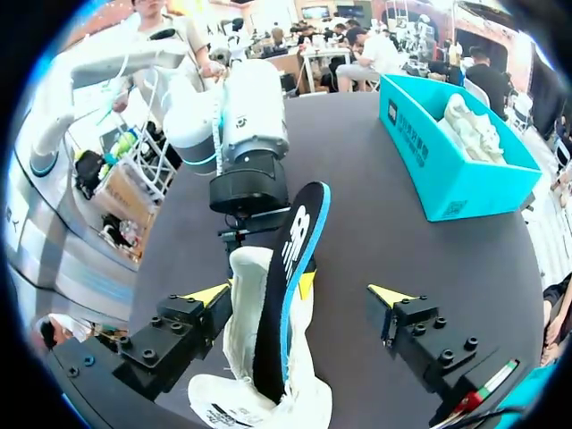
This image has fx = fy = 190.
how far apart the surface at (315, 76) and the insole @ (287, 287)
approx. 283 cm
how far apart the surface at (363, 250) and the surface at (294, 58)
approx. 247 cm
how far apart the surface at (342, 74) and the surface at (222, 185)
approx. 219 cm
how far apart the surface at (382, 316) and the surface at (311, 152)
approx. 39 cm
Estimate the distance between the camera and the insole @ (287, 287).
approx. 12 cm
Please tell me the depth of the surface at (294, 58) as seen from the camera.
approx. 168 cm
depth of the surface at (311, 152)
approx. 41 cm
